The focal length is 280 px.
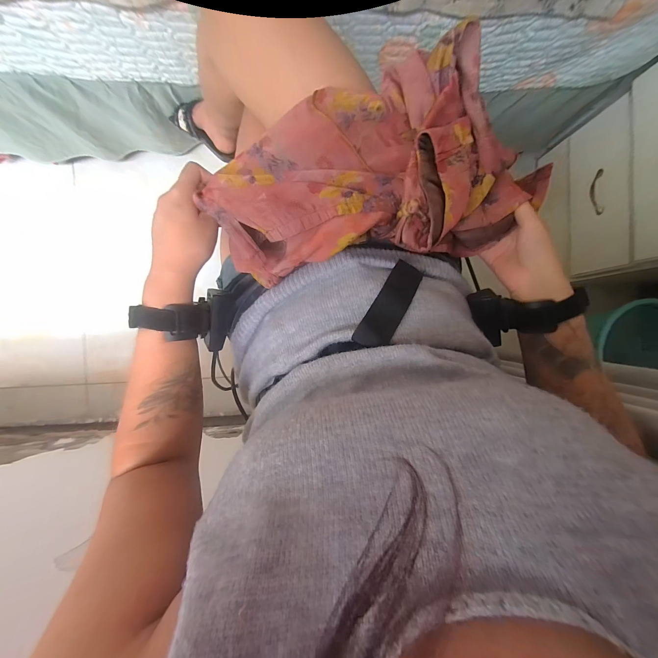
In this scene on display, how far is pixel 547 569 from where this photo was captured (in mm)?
115

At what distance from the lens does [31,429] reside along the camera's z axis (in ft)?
2.868

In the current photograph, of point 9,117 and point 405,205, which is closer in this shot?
point 405,205

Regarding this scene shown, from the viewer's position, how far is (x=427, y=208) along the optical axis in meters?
0.279

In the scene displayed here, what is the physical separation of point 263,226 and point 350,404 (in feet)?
0.628

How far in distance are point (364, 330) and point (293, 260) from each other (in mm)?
100

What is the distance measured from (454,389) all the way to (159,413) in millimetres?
262

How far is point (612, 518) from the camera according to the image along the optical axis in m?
0.124

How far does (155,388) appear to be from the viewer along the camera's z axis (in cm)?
26.7

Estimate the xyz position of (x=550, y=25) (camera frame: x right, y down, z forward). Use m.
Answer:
(0.418, -0.572, 0.526)

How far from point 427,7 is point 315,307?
598 millimetres

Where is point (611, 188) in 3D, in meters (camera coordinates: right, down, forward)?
(0.714, -0.356, 0.704)

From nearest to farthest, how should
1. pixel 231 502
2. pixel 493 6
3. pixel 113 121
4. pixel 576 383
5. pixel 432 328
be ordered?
pixel 231 502
pixel 432 328
pixel 576 383
pixel 493 6
pixel 113 121

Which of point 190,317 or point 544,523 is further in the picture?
point 190,317

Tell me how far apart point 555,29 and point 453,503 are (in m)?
0.856

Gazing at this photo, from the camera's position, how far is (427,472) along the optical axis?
147 mm

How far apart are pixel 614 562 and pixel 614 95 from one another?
114.5 cm

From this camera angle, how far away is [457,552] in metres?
0.123

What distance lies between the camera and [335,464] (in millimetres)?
156

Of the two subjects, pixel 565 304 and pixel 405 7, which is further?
pixel 405 7

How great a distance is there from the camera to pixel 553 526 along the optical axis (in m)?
0.125

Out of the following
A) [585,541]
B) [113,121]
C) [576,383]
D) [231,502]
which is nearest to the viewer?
[585,541]

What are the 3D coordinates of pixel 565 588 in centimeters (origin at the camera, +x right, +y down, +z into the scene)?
(9.4, 10.3, 11.1)
